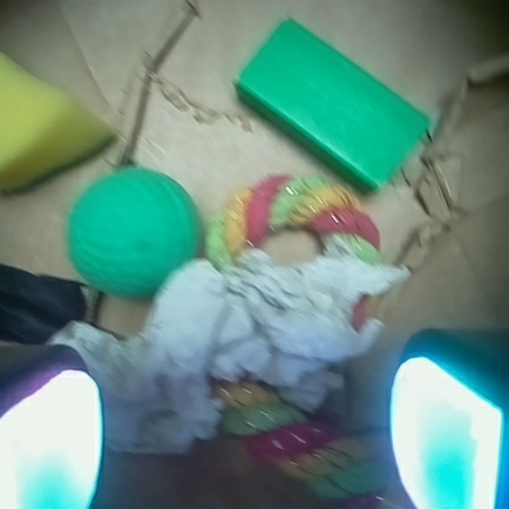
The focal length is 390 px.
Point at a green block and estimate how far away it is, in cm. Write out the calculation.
Pixel: (334, 109)
Edge pixels: (258, 52), (403, 160)
Span in the image = sqrt((403 - 258)^2 + (160 - 52)^2) = 181 px
True span ≈ 5.9 cm
Distance = focal length * true span / span in the image = 390 * 5.9 / 181 = 12.7 cm
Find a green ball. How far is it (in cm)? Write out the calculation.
Pixel: (134, 226)
Edge pixels: (82, 275), (181, 187)
Span in the image = sqrt((181 - 82)^2 + (275 - 187)^2) = 132 px
True span ≈ 3.8 cm
Distance = focal length * true span / span in the image = 390 * 3.8 / 132 = 11.2 cm
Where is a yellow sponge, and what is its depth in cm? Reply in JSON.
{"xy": [12, 128], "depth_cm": 11.3}
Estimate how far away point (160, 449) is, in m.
0.110
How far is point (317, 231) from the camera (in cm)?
13.0
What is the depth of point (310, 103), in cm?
12.5
